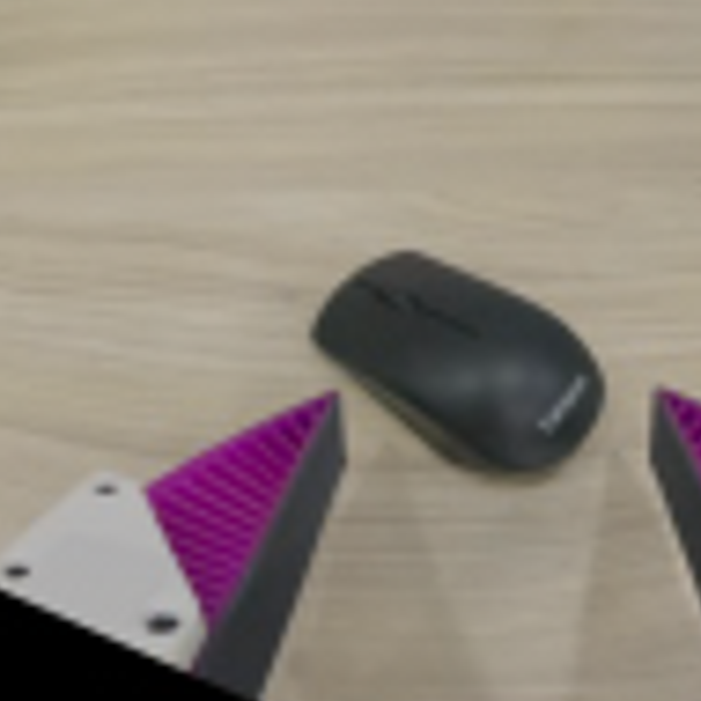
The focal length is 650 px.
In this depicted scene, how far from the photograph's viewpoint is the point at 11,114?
35.8cm

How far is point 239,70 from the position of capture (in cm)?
35.6

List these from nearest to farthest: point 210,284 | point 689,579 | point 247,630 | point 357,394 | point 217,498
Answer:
point 247,630, point 217,498, point 689,579, point 357,394, point 210,284

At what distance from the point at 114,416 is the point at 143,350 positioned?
0.105 feet

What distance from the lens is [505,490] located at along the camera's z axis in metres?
0.216

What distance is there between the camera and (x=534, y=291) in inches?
10.11

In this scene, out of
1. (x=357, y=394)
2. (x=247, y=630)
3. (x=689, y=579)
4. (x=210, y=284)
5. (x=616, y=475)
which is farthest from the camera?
(x=210, y=284)

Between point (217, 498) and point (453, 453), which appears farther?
point (453, 453)

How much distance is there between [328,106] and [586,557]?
0.255 metres

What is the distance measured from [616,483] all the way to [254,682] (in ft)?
0.512

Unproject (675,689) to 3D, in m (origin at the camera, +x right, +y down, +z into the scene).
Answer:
(0.091, 0.120, 0.169)

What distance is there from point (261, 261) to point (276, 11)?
0.216 m

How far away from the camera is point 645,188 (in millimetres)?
279

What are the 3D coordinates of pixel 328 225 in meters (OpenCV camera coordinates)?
(-0.010, -0.055, 0.286)

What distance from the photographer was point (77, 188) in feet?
1.032

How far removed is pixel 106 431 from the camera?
0.795 feet

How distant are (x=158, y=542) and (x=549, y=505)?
5.81 inches

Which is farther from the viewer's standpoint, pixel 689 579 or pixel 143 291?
pixel 143 291

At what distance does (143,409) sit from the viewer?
24.7cm

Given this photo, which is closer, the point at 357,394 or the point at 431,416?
the point at 431,416

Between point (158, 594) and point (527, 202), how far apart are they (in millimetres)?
245

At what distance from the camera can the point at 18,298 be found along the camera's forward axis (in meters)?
0.280

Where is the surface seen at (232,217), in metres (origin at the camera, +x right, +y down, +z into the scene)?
(-0.056, -0.059, 0.294)
